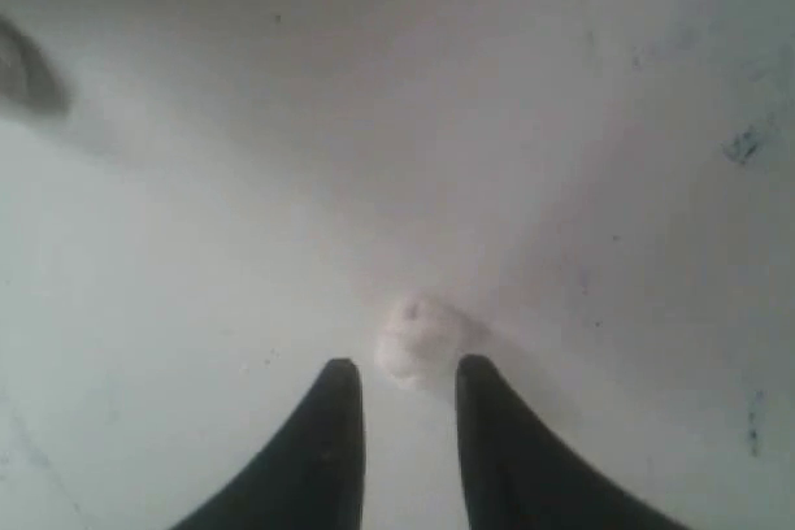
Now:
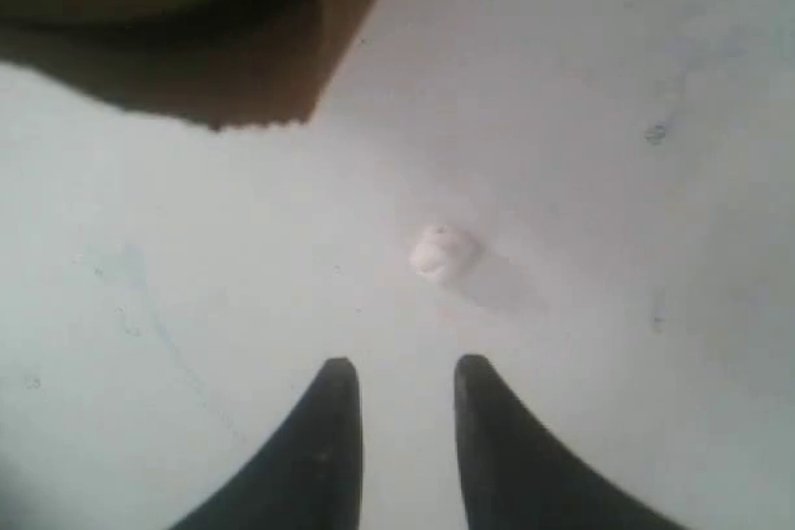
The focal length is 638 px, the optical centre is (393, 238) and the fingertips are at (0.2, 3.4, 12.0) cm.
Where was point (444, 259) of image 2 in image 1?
[420, 363]
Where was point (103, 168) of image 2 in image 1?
out of view
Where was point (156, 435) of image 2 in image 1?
out of view
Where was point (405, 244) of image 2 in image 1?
[366, 329]
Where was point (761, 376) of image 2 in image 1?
out of view
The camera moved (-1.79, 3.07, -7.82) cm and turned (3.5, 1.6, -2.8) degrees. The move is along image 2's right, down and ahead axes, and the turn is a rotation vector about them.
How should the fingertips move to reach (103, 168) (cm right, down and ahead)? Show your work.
Match in image 1: out of view, so can't triangulate
Depth by eye ≈ 24.6 cm
Right of the camera = (x - centre x) * depth / focal length = (103 - 393) * 24.6 / 638 = -11.2 cm
Down from the camera = (y - centre y) * depth / focal length = (168 - 238) * 24.6 / 638 = -2.7 cm
Offset = (right, down, depth) - fingertips = (-11.2, -2.7, 24.6) - (0.2, 3.4, 12.0) = (-11.4, -6.1, 12.6) cm
Between the fingers? no
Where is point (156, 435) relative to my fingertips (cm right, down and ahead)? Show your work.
Match in image 1: out of view, so can't triangulate
Depth by eye ≈ 26.4 cm
Right of the camera = (x - centre x) * depth / focal length = (156 - 393) * 26.4 / 638 = -9.8 cm
Down from the camera = (y - centre y) * depth / focal length = (435 - 238) * 26.4 / 638 = 8.2 cm
Offset = (right, down, depth) - fingertips = (-9.8, 8.2, 26.4) - (0.2, 3.4, 12.0) = (-10.0, 4.8, 14.4) cm
Between the fingers? no
